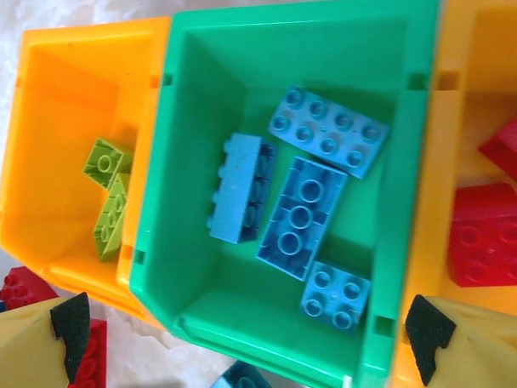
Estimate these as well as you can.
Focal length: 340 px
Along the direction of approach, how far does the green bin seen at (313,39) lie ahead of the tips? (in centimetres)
around 9.5 centimetres
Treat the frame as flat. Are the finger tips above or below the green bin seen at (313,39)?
below
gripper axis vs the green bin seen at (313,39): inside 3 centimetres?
no
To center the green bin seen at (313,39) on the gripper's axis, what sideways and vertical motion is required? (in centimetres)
3.1 centimetres to the right and 6.7 centimetres up
